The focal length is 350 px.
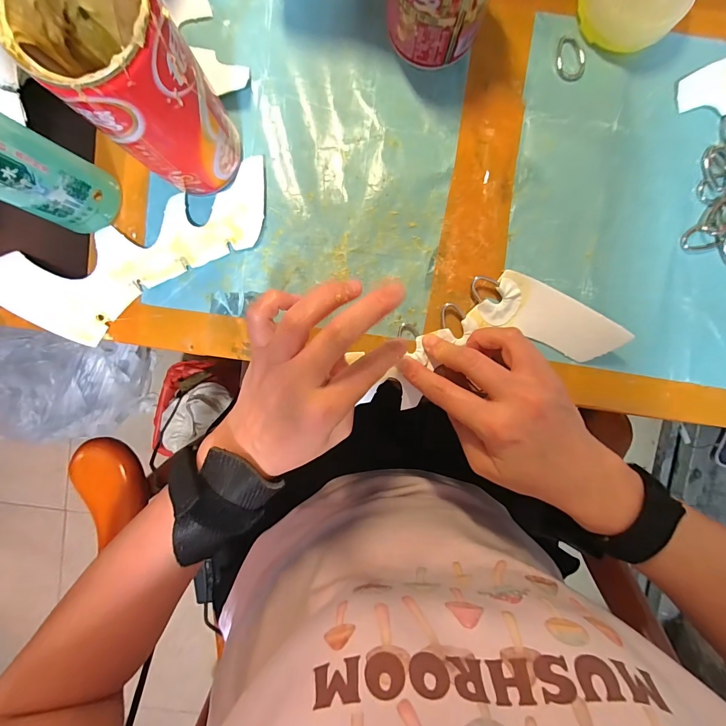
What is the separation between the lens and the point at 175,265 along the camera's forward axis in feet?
0.86

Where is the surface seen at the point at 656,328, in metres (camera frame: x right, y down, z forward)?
(0.228, -0.027, 0.276)

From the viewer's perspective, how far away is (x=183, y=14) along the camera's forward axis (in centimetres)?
24.2

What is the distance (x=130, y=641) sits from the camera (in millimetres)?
230

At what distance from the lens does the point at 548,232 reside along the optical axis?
0.876 feet

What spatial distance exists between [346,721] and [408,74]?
380mm

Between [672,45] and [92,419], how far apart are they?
4.159ft

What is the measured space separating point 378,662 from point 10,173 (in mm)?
315

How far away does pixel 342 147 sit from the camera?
256mm

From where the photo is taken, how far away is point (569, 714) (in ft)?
0.54

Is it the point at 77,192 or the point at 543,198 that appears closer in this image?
the point at 77,192

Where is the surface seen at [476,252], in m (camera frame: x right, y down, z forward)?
(0.086, -0.084, 0.267)

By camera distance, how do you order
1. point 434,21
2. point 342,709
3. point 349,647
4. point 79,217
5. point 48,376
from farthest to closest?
point 48,376 → point 79,217 → point 434,21 → point 349,647 → point 342,709

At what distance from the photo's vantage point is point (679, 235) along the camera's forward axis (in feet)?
0.88

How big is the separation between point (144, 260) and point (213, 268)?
0.05 meters

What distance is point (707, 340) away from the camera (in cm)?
27.6

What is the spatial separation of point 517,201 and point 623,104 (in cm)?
9.8

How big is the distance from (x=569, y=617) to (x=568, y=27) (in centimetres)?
38.6

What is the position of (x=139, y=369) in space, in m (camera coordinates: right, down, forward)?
(-0.618, 0.017, 0.971)

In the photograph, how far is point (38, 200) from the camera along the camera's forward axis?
0.687 feet

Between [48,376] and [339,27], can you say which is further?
[48,376]

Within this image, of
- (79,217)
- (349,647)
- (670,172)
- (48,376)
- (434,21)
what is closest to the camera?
(349,647)

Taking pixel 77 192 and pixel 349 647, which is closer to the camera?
pixel 349 647
